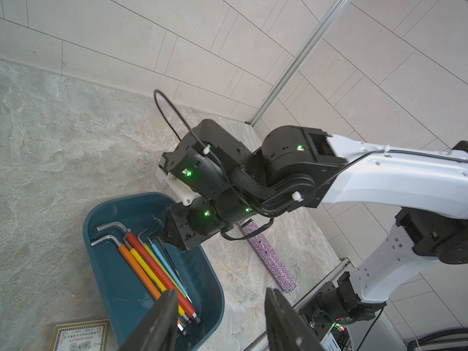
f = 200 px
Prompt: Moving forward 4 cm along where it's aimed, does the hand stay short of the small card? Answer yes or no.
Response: yes

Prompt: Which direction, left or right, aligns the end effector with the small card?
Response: left

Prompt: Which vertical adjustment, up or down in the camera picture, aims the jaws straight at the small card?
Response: down

